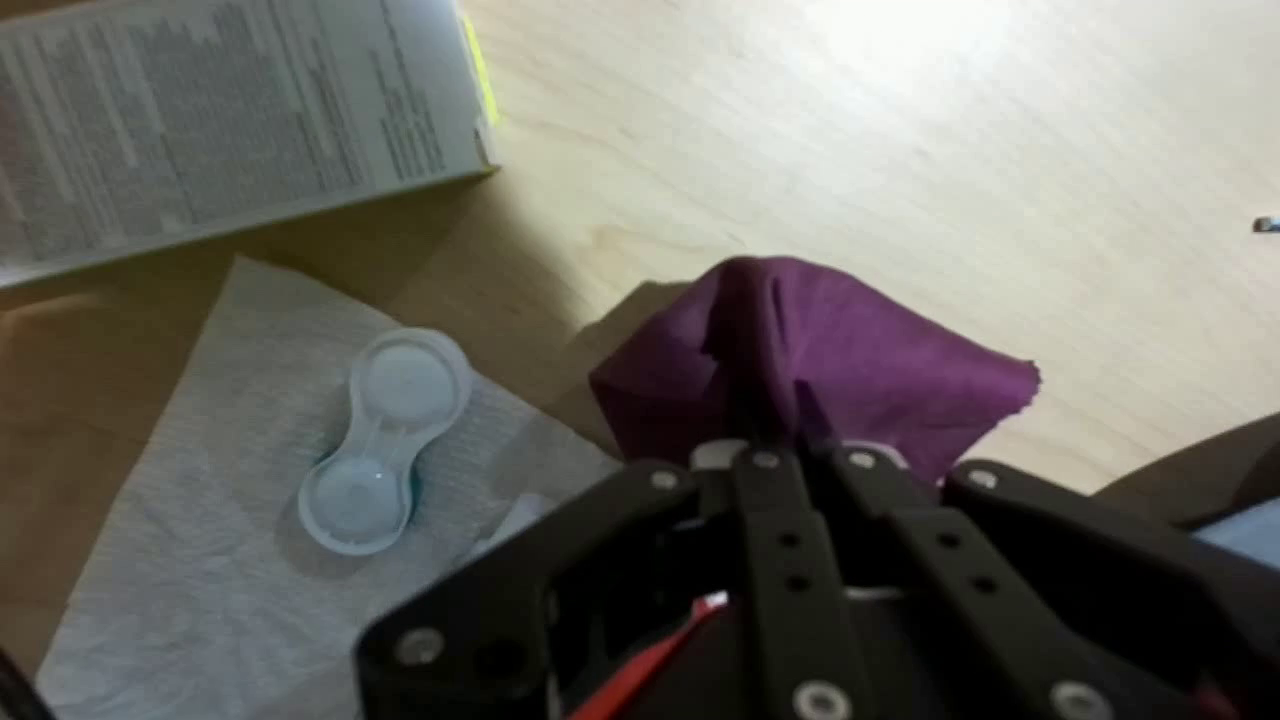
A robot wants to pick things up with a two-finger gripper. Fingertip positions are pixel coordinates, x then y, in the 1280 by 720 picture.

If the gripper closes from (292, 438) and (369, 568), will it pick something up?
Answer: Yes

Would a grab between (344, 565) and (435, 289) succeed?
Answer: Yes

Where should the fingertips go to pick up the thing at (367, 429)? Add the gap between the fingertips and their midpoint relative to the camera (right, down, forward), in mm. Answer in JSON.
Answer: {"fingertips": [[313, 400], [471, 467]], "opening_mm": 47, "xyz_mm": [-71, 21, 207]}

